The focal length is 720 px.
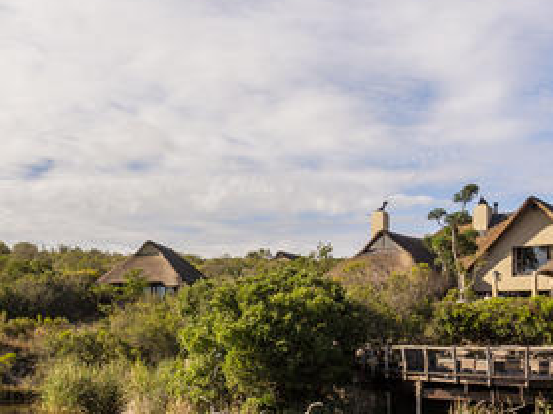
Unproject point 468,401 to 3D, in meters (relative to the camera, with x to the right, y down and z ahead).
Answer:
(5.05, 5.44, 21.51)

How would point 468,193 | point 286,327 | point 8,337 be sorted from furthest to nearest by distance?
point 468,193
point 8,337
point 286,327

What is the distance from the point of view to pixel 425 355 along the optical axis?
70.9 feet

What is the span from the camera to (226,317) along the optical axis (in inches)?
800

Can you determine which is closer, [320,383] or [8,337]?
[320,383]

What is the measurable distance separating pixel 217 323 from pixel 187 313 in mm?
3136

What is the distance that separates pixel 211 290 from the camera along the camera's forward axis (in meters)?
22.8

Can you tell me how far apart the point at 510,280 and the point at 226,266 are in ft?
93.3

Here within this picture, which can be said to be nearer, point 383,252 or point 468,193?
point 383,252

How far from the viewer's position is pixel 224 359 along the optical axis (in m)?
20.2

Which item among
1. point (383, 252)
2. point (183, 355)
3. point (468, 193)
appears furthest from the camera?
point (468, 193)

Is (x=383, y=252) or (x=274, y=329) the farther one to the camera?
(x=383, y=252)

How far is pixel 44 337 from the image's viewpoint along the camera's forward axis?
29.0m

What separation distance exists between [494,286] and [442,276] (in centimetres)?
375

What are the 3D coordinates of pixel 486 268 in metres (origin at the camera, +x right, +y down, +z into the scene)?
(10.05, 3.29, 40.22)

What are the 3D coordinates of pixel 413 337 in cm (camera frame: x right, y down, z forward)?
(437, 452, 2612)

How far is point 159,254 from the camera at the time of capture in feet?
150

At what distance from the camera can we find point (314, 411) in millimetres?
20241

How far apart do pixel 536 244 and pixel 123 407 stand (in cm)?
2325

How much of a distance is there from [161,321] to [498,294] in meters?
19.5

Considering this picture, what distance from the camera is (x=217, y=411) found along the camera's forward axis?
63.7 ft

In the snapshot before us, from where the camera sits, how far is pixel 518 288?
39053 mm

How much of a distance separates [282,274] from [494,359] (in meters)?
6.42
